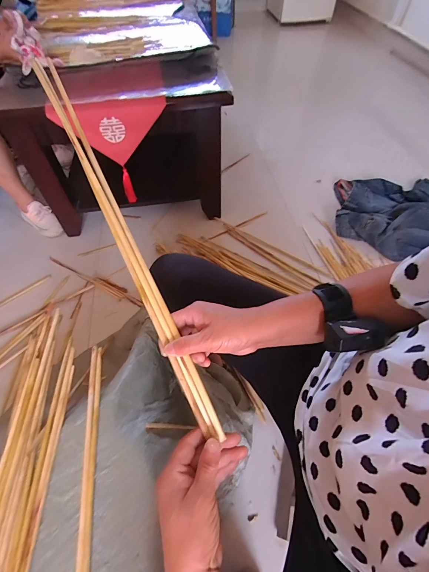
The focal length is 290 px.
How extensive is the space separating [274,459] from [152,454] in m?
0.36

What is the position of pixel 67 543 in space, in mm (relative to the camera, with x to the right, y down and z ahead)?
(-214, 375, 421)

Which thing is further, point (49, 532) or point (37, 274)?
point (37, 274)

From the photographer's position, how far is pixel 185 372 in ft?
1.10

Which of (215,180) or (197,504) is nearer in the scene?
(197,504)

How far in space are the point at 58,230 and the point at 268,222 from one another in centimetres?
84.3

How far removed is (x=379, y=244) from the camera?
3.524 ft

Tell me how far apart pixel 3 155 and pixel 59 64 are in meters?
0.38

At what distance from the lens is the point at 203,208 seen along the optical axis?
1.18 meters

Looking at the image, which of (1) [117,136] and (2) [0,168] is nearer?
(1) [117,136]

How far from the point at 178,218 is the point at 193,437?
94.7cm

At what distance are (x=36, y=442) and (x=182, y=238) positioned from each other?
0.82 m

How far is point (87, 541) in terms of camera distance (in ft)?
1.34

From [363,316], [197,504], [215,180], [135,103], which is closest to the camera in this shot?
[197,504]

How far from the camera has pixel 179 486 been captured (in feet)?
0.93

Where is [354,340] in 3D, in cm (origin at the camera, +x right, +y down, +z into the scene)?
(15.1, 5.9, 31.3)

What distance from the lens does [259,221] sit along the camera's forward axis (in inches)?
46.72

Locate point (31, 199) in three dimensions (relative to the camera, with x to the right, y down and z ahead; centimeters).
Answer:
(-73.5, -34.6, 116.2)

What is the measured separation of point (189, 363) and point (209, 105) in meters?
0.80

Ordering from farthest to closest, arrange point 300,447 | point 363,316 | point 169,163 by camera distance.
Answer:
point 169,163 → point 300,447 → point 363,316

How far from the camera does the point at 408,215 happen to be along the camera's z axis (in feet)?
3.72

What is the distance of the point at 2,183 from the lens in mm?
1080

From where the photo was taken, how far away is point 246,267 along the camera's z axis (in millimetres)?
1039
